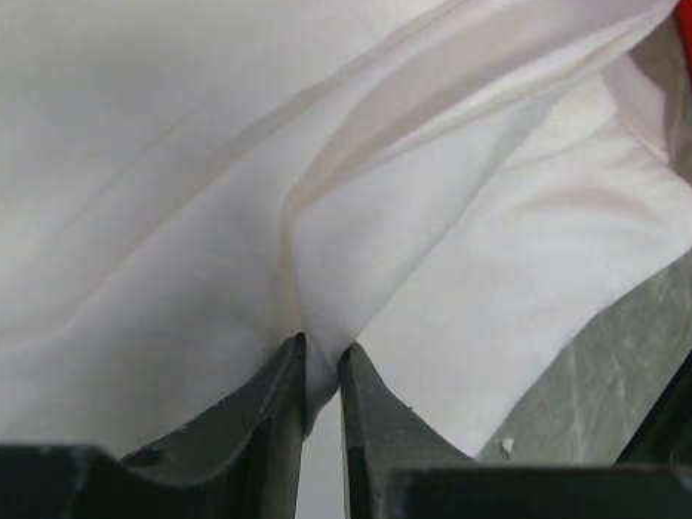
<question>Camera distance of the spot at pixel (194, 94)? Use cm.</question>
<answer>Approximately 15.5 cm.</answer>
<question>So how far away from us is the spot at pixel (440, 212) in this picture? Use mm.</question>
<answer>It's 163 mm away.</answer>
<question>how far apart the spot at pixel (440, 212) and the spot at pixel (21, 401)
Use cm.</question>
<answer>roughly 11.9 cm</answer>
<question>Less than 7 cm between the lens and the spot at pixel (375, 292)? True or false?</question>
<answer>False</answer>
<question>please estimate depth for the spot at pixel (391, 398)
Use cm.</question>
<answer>Roughly 10.2 cm.</answer>
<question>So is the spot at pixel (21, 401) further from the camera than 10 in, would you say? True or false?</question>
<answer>False</answer>
